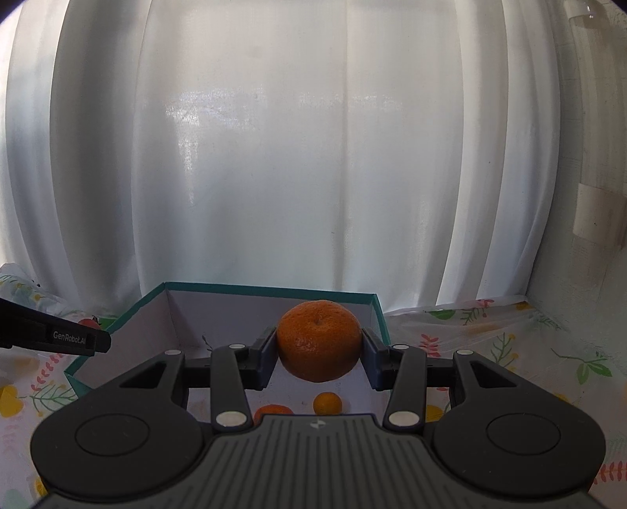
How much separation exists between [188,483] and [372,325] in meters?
0.313

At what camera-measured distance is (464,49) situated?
1.027 feet

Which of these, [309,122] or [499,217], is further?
[499,217]

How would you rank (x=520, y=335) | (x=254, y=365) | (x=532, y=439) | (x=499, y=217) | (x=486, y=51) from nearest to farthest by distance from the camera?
1. (x=532, y=439)
2. (x=254, y=365)
3. (x=486, y=51)
4. (x=520, y=335)
5. (x=499, y=217)

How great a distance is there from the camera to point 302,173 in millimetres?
388

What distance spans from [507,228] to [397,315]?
0.265m

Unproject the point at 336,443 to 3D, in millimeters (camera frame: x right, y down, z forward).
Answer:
(4, 37, 48)

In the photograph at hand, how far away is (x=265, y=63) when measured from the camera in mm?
325

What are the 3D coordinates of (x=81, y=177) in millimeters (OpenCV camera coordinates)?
(-351, -120, 329)

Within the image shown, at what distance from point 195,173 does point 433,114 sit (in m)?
0.341

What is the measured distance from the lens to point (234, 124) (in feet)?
1.161

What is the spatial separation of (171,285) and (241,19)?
381mm

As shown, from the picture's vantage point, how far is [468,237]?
43.2cm

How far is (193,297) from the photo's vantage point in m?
0.368

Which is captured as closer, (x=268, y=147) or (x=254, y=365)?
(x=254, y=365)

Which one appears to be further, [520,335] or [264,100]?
[520,335]

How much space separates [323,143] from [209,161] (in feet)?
0.508

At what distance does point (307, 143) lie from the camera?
0.373 metres

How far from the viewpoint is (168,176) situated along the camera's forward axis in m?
0.357

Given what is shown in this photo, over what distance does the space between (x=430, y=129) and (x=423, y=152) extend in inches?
1.43

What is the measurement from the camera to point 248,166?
37.9cm

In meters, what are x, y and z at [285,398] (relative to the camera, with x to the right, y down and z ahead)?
(-0.034, 0.169, 0.315)

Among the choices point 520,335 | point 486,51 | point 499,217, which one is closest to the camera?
point 486,51
